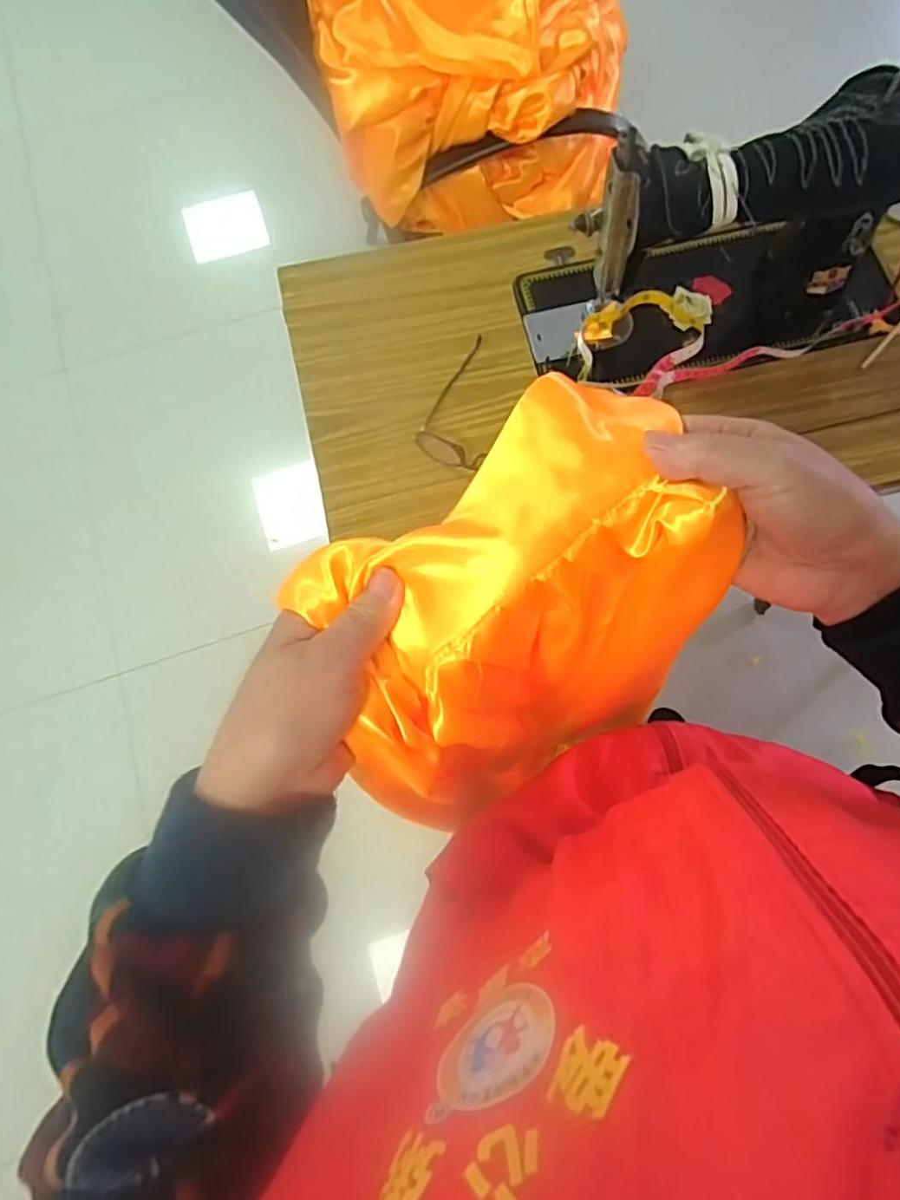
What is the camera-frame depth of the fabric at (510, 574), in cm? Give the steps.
Edges: (359, 787), (732, 495)
Actual size across the line of sight ≈ 23.2 cm
Size in the image = √((732 - 359)² + (787 - 495)²) = 474 px
Focal length ≈ 640 px
Distance from the camera = focal length · actual size / size in the image = 640 · 23.2 / 474 = 31.3 cm
